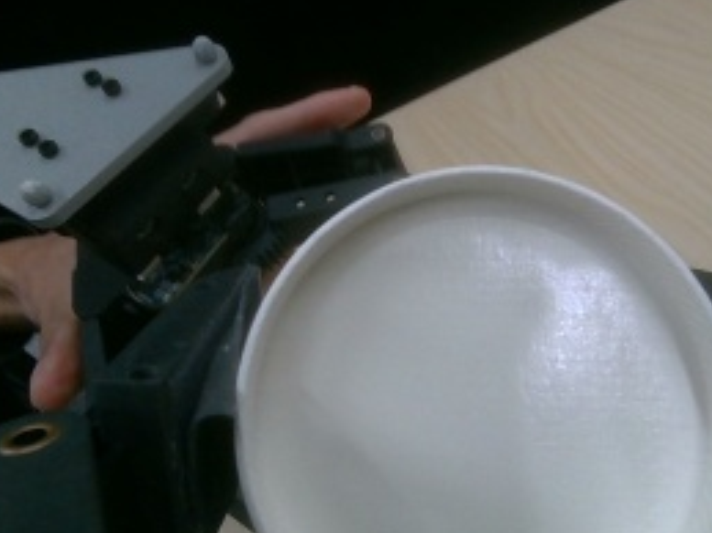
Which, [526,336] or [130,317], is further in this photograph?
[130,317]

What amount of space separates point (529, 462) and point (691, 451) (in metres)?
0.020

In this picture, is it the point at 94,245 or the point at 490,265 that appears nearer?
the point at 490,265

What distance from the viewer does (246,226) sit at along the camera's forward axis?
0.189m

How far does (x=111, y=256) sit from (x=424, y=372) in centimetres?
11.8

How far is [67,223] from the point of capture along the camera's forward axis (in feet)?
0.504

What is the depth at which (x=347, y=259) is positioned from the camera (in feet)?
0.268

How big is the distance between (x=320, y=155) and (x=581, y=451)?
0.479ft

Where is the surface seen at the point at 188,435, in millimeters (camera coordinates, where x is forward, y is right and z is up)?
(71, -19, -19)

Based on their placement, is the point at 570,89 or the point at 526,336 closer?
the point at 526,336

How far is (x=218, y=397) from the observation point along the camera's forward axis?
0.246 feet

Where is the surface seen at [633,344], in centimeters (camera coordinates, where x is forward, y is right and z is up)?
(7.6, 3.7, -1.0)

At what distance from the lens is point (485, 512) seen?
0.242 ft

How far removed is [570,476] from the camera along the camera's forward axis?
0.241 feet

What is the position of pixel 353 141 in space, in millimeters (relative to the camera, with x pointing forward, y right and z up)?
(202, 0, 42)

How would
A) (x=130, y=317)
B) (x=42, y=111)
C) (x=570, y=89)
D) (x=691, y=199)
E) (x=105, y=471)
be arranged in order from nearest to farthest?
1. (x=105, y=471)
2. (x=42, y=111)
3. (x=130, y=317)
4. (x=691, y=199)
5. (x=570, y=89)

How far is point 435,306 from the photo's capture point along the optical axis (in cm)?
8.0

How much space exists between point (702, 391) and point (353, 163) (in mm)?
147

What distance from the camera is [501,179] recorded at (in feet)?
0.257

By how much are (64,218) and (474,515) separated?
11.3 centimetres

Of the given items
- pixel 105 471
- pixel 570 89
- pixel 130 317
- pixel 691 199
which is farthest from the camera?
pixel 570 89

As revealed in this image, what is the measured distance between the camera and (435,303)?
80mm
